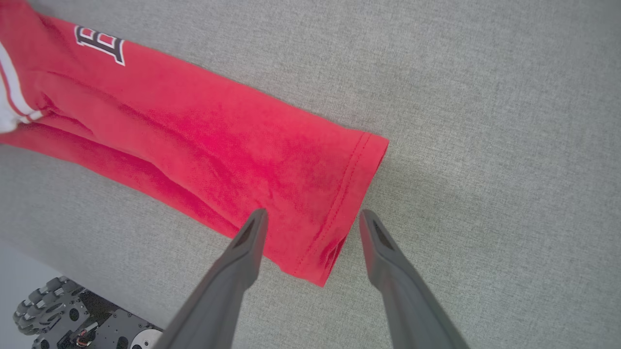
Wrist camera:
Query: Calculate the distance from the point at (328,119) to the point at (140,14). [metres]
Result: 0.202 metres.
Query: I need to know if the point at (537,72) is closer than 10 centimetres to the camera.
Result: No.
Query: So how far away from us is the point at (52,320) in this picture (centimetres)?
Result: 42.2 centimetres.
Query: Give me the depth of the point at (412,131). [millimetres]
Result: 171 millimetres.
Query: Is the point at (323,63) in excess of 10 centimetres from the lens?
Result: Yes.
